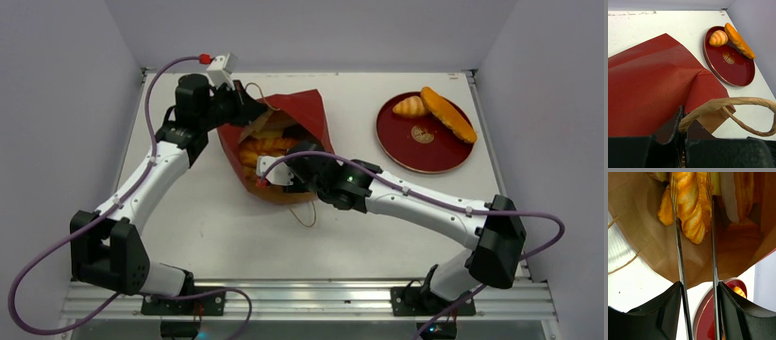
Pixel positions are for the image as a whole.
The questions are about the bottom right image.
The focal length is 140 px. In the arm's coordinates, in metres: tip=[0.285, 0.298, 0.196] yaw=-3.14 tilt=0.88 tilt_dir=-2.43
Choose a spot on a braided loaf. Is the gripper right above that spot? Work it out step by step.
Braided loaf: at (690, 210)
Going straight down, the gripper lands at: (643, 246)
Error right in the picture ≈ 0.073 m
Error up in the picture ≈ 0.064 m
Picture right, in the arm's axes = (cos(yaw), sin(yaw)) = (cos(-3.14), sin(-3.14)) = (-1.000, -0.002)
Picture up, in the arm's axes = (-sin(yaw), cos(yaw)) = (0.002, -1.000)
Move = error right × picture right + error up × picture up = 0.073 × (-1.000, -0.002) + 0.064 × (0.002, -1.000) = (-0.073, -0.064) m
Goal = tip + move = (0.285, 0.298) + (-0.073, -0.064) = (0.212, 0.234) m
Length of the move = √((-0.073)² + (-0.064)²) = 0.097 m
Lined up (within 0.02 m)? 0.097 ≥ 0.02, so no
